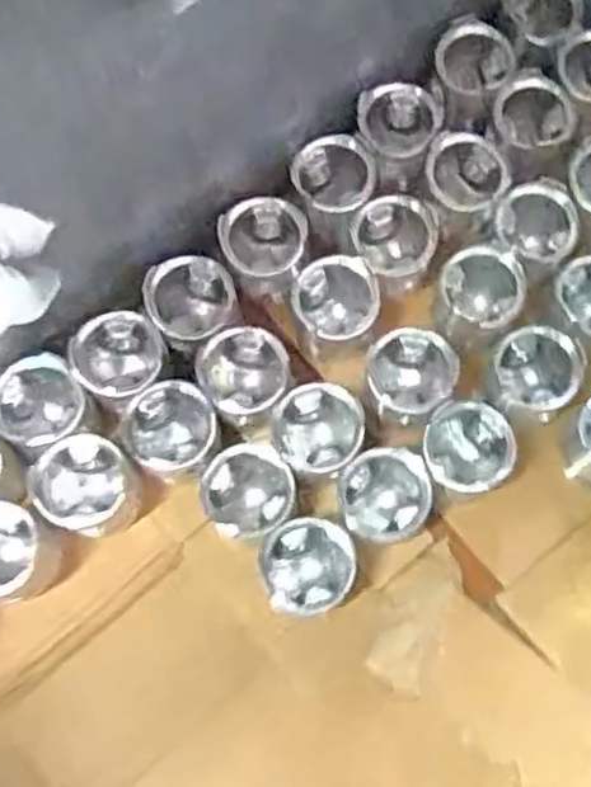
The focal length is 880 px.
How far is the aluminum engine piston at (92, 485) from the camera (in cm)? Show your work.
Opposite edges: (27, 485), (143, 485)
Actual size: about 10.8 cm
Size in pixels = 143 - 27 = 116 px
Depth = focal length * actual size / size in pixels = 880 * 10.8 / 116 = 81.9 cm
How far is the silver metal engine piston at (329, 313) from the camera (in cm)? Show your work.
Opposite edges: (333, 255), (333, 358)
Actual size: about 10.4 cm
Size in pixels = 358 - 255 = 103 px
Depth = focal length * actual size / size in pixels = 880 * 10.4 / 103 = 88.9 cm
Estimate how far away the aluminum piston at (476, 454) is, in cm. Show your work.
Opposite edges: (422, 448), (518, 448)
Actual size: about 9.1 cm
Size in pixels = 518 - 422 = 96 px
Depth = focal length * actual size / size in pixels = 880 * 9.1 / 96 = 83.4 cm
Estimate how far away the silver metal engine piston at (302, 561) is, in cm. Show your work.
Opposite edges: (308, 517), (308, 616)
Actual size: about 9.2 cm
Size in pixels = 616 - 517 = 99 px
Depth = focal length * actual size / size in pixels = 880 * 9.2 / 99 = 81.8 cm
